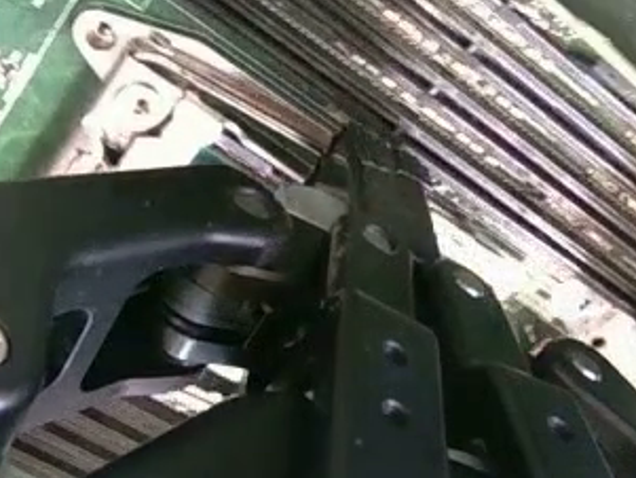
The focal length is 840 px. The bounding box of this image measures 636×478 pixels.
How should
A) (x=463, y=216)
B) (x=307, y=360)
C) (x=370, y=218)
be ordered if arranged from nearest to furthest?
(x=307, y=360) < (x=370, y=218) < (x=463, y=216)

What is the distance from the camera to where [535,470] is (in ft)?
0.273

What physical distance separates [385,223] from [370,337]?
0.037m

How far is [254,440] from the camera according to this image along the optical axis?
8.0cm

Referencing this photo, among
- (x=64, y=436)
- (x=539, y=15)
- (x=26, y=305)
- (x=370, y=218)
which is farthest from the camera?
(x=64, y=436)

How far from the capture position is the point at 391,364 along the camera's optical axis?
89 millimetres

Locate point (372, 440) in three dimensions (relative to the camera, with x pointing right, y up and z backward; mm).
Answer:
(5, -18, -77)

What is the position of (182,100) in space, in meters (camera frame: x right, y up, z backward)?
(-0.024, 0.025, -0.151)

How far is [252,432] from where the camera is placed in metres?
0.081

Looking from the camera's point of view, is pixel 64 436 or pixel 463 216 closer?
pixel 463 216

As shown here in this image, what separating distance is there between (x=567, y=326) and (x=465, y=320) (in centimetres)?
8.3

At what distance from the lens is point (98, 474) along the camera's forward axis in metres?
0.070

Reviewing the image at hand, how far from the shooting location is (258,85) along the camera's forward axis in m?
0.154

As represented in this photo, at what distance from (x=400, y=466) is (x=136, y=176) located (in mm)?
49

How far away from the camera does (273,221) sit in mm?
110

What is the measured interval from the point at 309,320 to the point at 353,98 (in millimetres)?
63

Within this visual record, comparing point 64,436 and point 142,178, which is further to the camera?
point 64,436

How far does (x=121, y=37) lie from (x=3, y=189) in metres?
0.069

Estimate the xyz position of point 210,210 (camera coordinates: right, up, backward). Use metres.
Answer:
(-0.013, 0.004, -0.104)

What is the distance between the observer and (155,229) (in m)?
0.095

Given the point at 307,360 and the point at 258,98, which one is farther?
the point at 258,98

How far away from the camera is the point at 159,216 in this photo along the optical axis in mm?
97
